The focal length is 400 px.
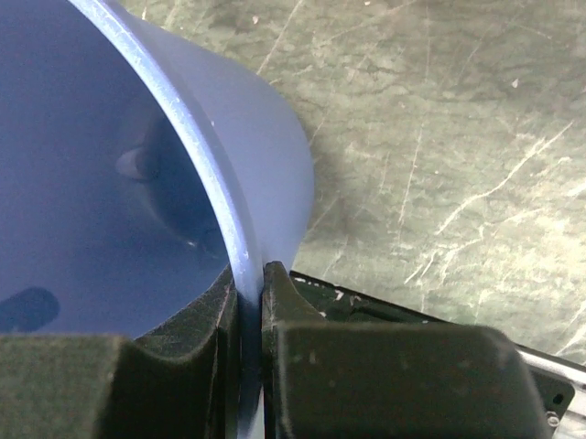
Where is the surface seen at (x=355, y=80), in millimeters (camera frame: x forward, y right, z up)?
(346, 54, 120)

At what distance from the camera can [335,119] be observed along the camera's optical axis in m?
0.36

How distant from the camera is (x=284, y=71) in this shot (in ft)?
1.18

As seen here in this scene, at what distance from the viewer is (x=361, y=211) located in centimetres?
37.2

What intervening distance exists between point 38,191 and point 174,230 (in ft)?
0.31

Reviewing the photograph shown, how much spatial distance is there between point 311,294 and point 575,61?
0.954ft

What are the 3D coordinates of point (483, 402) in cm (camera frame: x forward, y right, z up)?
(3.1, 1.5, -1.4)

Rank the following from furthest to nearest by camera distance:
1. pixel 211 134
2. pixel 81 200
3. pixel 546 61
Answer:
pixel 546 61 → pixel 81 200 → pixel 211 134

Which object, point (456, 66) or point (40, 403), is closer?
point (40, 403)

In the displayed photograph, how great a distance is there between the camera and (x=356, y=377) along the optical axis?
0.03 metres

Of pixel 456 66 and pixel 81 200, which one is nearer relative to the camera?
pixel 81 200

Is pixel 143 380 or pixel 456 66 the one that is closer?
pixel 143 380

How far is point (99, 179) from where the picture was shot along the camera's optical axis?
0.27m

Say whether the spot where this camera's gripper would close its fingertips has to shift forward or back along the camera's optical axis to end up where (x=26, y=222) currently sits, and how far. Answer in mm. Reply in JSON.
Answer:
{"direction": "forward", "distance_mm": 89}

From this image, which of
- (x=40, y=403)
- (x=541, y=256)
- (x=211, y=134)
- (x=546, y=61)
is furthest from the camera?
(x=541, y=256)

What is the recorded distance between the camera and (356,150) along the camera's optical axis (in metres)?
0.36

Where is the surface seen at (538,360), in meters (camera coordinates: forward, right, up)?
(0.363, 0.219, -0.126)

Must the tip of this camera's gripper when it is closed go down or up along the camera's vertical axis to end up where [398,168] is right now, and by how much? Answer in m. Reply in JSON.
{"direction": "up", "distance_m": 0.063}

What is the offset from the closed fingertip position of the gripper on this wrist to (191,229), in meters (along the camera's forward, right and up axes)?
(0.154, -0.065, 0.011)

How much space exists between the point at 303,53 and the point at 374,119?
0.281ft

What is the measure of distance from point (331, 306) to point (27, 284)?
0.874 feet

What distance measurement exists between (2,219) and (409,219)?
311mm

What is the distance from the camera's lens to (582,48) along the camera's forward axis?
30.1cm

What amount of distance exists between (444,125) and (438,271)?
12.9 centimetres

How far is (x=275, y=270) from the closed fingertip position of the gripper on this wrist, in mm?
24

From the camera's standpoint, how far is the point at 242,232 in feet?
0.36

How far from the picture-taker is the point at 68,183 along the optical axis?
253 millimetres
